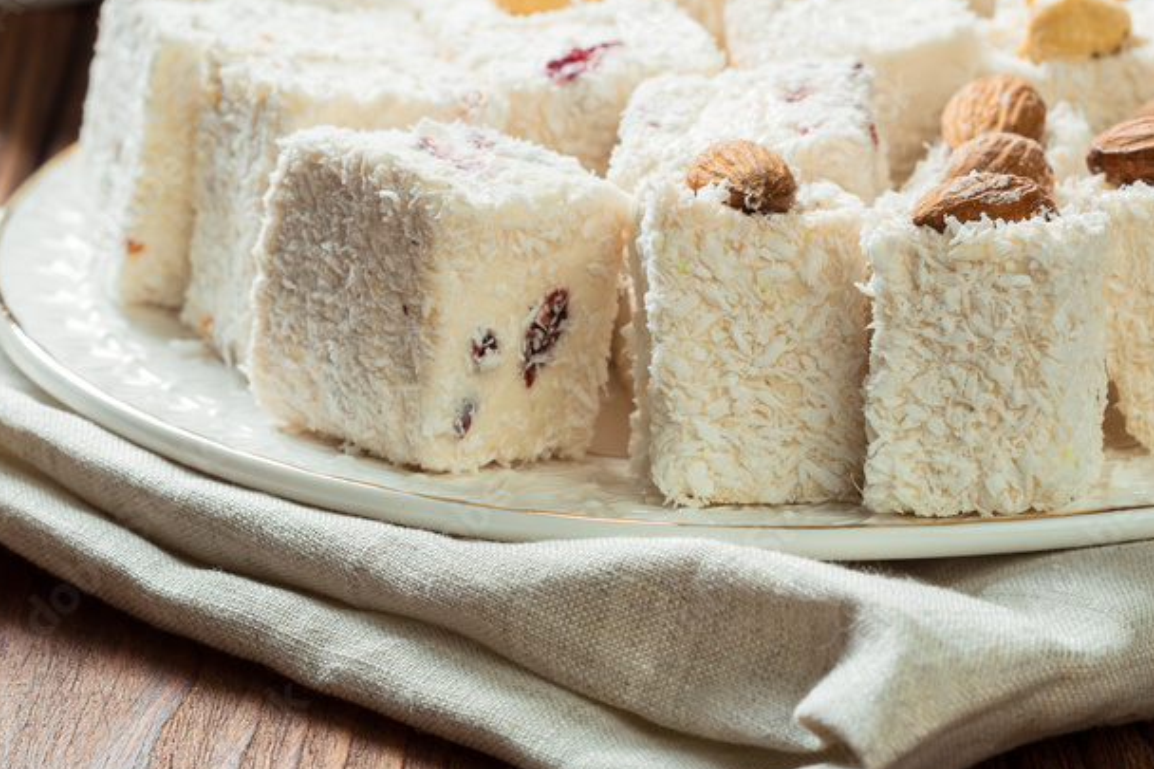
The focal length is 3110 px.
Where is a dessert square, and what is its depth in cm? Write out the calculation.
Pixel: (435, 297)
Edge pixels: (260, 262), (610, 327)
Size in pixels = √((610 - 260)² + (327 - 262)²) = 356 px
True size ≈ 4.2 cm
Depth = focal length × true size / size in pixels = 3110 × 4.2 / 356 = 36.7 cm
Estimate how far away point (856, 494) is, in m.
0.363
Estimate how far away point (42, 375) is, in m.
0.388
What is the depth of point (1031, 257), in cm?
35.1
